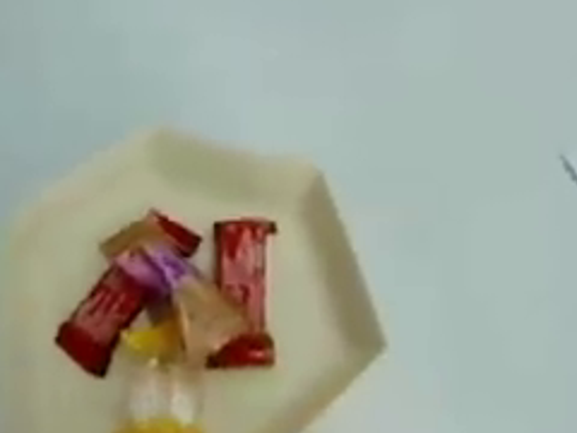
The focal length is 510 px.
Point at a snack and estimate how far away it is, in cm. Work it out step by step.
Location: (239, 236)
Edge pixels: (241, 367), (244, 220)
Apparent size = sqrt((244 - 241)**2 + (367 - 220)**2) = 147 px
True size ~ 8.2 cm
Depth = focal length * true size / apparent size = 510 * 8.2 / 147 = 28.4 cm
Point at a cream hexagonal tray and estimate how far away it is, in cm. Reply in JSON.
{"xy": [51, 410], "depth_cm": 24.5}
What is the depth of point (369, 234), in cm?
31.6
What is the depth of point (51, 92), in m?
0.361
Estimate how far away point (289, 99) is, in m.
0.371
